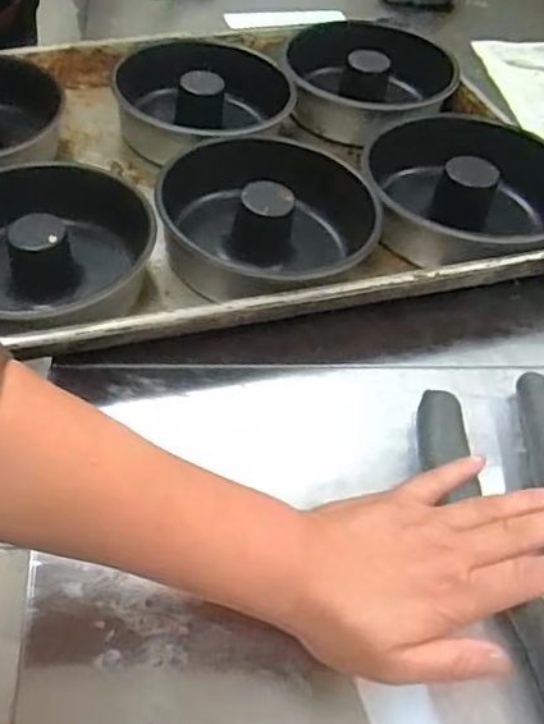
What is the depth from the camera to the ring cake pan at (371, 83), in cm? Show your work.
Edges: (287, 74), (459, 74)
Real size across the line of sight ~ 17.7 cm
Size in pixels = 459 - 287 = 172 px
Focal length ~ 720 px
Depth = focal length * real size / size in pixels = 720 * 17.7 / 172 = 74.1 cm
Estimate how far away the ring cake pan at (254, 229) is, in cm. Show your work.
Edges: (158, 219), (381, 219)
Real size across the line of sight ~ 18.0 cm
Size in pixels = 381 - 158 = 223 px
Depth = focal length * real size / size in pixels = 720 * 18.0 / 223 = 58.1 cm
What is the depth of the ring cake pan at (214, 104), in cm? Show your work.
Edges: (114, 97), (294, 97)
Real size across the line of sight ~ 17.5 cm
Size in pixels = 294 - 114 = 180 px
Depth = focal length * real size / size in pixels = 720 * 17.5 / 180 = 70.0 cm
